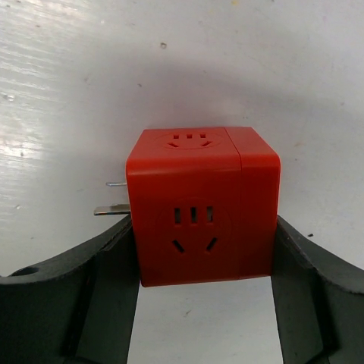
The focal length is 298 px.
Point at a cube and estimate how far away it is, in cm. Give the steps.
Pixel: (203, 205)
Endpoints: (130, 208), (277, 204)
Size in pixels = √((277 - 130)² + (208 - 204)²) = 147 px
Physical size ≈ 5.6 cm
Depth = focal length · physical size / size in pixels = 298 · 5.6 / 147 = 11.4 cm
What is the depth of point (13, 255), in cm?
15.8
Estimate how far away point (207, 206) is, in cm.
11.2
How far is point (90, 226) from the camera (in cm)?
16.8
